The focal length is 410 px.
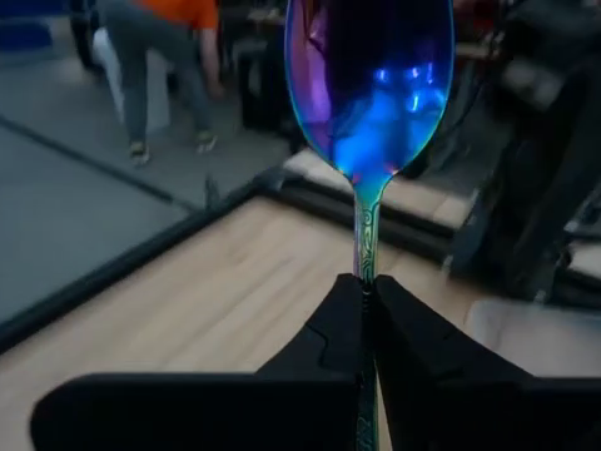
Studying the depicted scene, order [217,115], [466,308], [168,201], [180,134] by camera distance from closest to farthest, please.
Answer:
[466,308] → [168,201] → [180,134] → [217,115]

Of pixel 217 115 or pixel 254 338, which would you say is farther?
pixel 217 115

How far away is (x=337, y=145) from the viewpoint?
0.342 feet

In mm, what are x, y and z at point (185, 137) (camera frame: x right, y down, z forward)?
(-821, -636, 3012)

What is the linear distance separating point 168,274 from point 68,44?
545.1 cm

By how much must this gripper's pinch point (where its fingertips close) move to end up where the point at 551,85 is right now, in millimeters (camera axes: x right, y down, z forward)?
(87, -80, 56)

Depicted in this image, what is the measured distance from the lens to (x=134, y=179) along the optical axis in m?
2.468

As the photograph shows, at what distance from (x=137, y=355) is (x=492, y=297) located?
387mm

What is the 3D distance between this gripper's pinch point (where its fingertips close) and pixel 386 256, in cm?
42.4

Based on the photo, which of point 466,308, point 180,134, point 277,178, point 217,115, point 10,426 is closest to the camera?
point 10,426

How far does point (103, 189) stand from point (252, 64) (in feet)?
4.247

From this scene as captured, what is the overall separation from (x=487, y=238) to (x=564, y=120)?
0.325 meters

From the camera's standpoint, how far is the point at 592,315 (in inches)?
16.55

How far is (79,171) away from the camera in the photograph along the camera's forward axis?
2564mm

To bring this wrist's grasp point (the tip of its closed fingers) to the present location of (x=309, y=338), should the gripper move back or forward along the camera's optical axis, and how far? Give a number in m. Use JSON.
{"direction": "back", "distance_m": 0.038}

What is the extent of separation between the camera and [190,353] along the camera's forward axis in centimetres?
39.8

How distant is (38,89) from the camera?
148.94 inches

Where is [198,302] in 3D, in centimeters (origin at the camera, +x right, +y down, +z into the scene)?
(-11.1, 8.5, 45.5)

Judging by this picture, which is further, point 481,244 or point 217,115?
point 217,115

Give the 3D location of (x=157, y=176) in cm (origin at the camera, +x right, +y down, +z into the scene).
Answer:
(-85.5, -29.6, 251.6)

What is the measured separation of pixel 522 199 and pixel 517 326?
0.458 feet

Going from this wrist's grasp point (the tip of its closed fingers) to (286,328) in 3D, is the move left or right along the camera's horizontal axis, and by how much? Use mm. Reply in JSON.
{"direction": "left", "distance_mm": 34}

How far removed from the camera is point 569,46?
0.503 ft

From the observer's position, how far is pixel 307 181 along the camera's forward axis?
0.653 m

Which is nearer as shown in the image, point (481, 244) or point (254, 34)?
point (481, 244)

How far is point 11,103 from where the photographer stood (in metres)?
3.497

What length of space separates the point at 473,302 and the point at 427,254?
88mm
